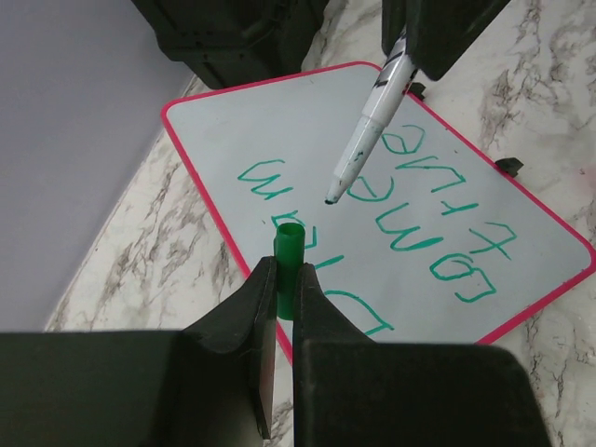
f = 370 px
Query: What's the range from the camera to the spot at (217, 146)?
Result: About 34.5 cm.
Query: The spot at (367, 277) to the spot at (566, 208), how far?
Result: 23.3 cm
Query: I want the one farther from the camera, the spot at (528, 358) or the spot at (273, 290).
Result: the spot at (528, 358)
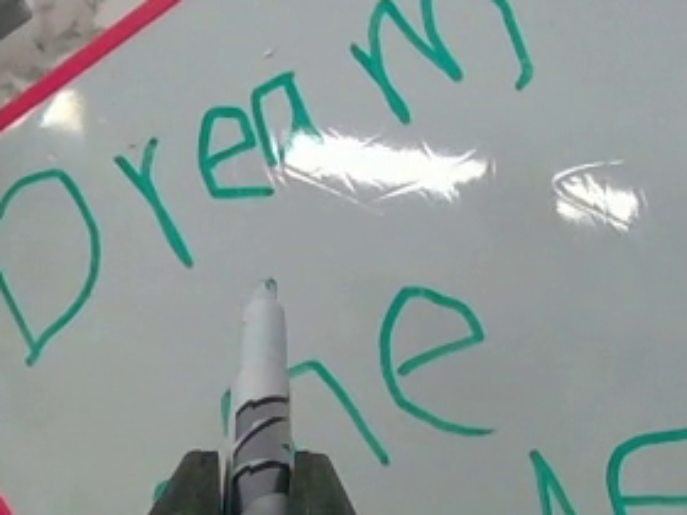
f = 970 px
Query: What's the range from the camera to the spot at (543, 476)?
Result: About 28.4 cm.
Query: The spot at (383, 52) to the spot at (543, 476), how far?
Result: 13.4 cm
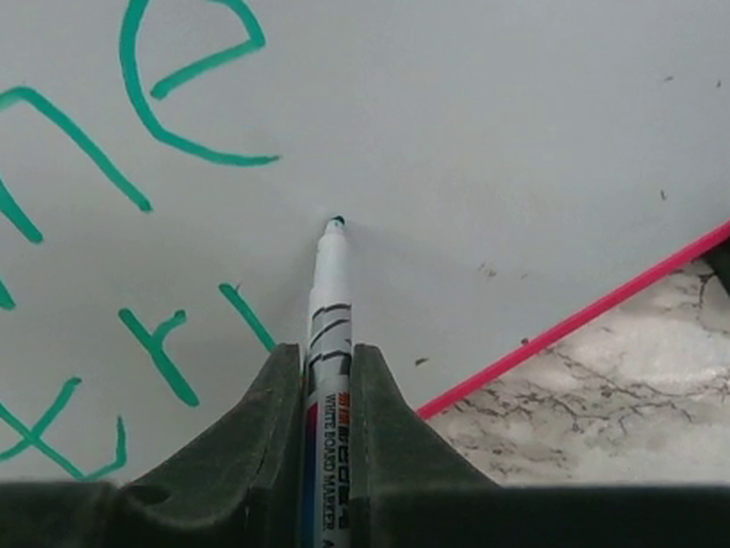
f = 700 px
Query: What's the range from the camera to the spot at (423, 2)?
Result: About 16.2 cm.
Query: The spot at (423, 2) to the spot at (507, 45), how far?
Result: 2.6 cm
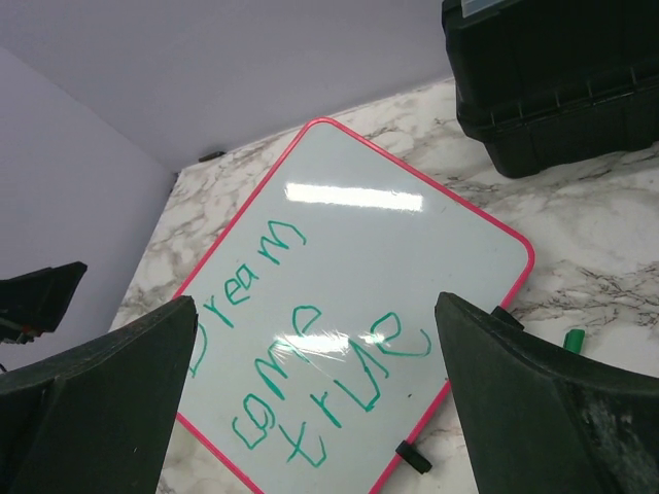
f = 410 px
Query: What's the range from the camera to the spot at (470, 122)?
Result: About 40.6 cm.
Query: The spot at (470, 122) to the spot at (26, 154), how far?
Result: 80.8 cm
